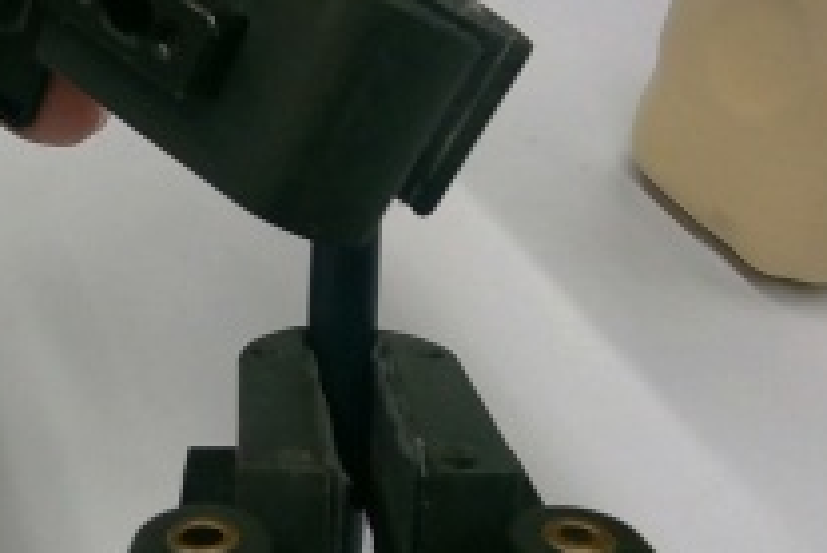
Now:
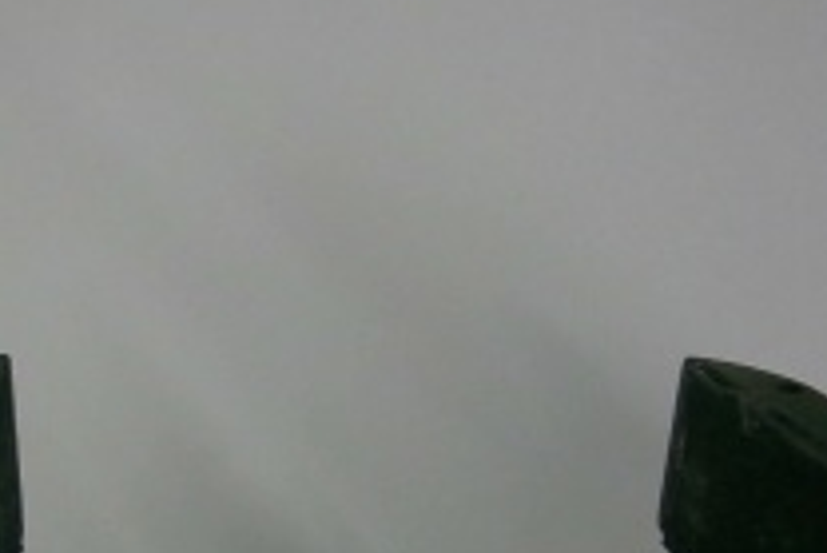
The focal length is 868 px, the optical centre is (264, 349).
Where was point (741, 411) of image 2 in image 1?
on the gripper
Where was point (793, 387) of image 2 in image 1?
on the gripper
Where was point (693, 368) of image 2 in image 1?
on the gripper
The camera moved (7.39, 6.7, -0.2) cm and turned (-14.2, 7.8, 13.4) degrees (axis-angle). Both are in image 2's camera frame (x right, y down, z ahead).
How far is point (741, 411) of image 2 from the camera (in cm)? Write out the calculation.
Same point in image 1: it moves with the camera, so can't triangulate
Depth ≈ 8.3 cm
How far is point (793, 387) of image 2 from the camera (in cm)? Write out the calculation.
Same point in image 1: it moves with the camera, so can't triangulate
Depth ≈ 8.5 cm
